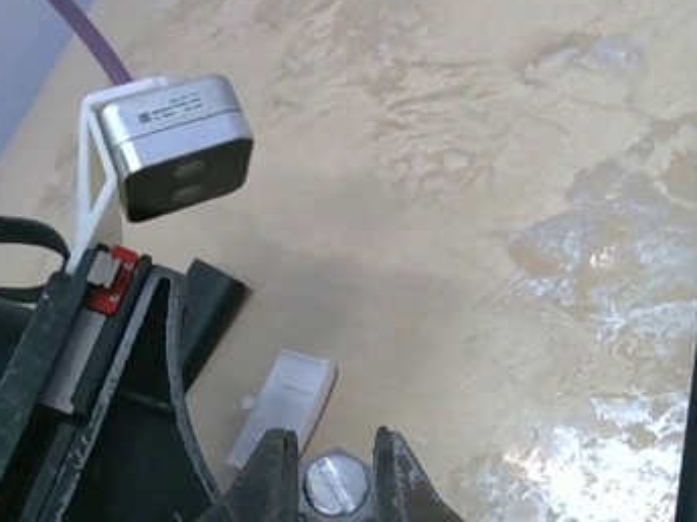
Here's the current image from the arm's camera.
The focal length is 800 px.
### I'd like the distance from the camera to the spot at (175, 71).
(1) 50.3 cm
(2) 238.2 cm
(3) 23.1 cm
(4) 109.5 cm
(1) 50.3 cm

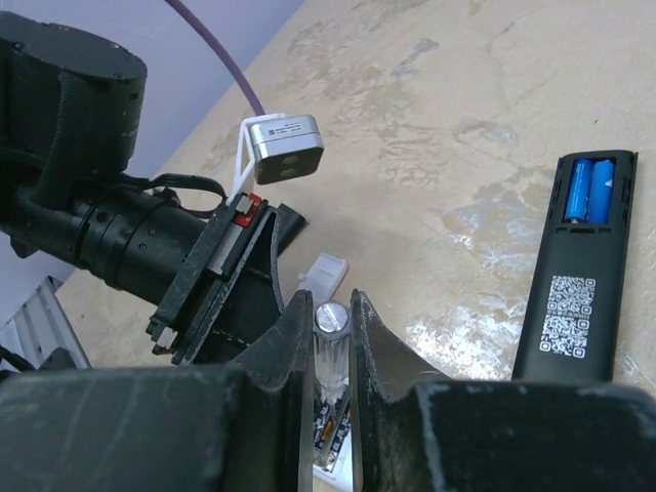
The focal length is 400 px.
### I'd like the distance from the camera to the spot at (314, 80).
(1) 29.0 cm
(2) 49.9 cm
(2) 49.9 cm

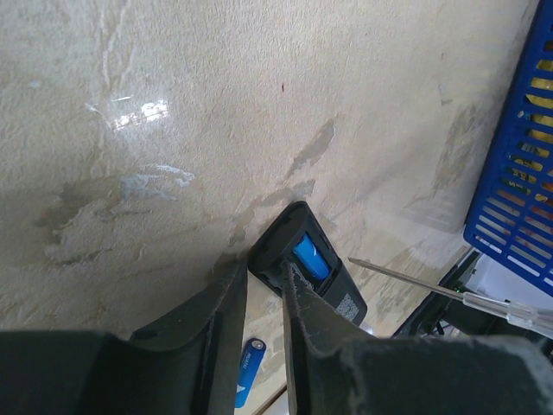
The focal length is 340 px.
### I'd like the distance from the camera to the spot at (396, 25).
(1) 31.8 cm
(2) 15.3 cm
(2) 15.3 cm

